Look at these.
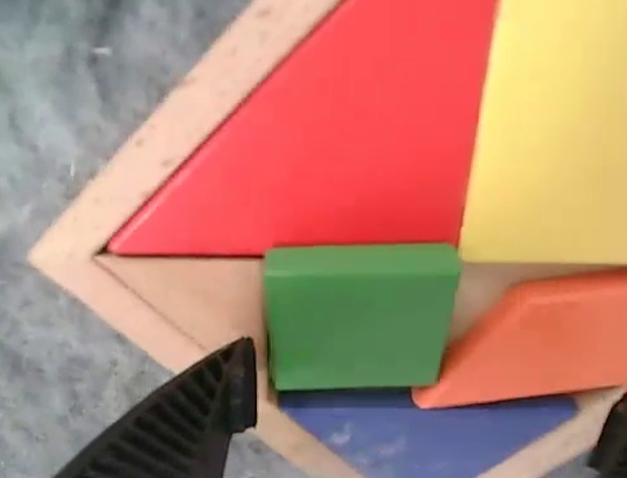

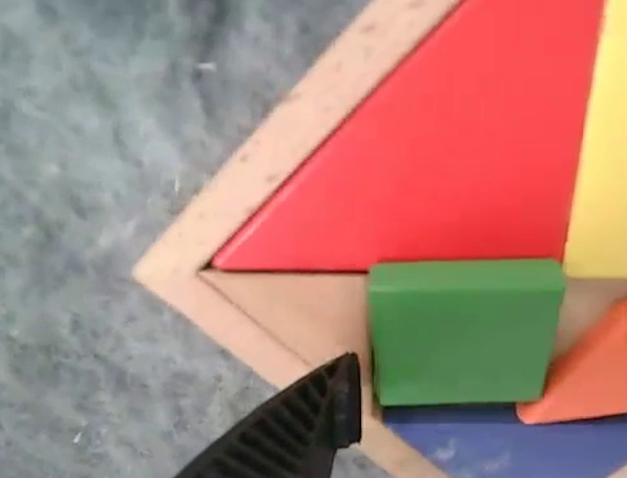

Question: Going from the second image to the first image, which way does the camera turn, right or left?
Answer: Right

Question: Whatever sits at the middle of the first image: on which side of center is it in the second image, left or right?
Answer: Right

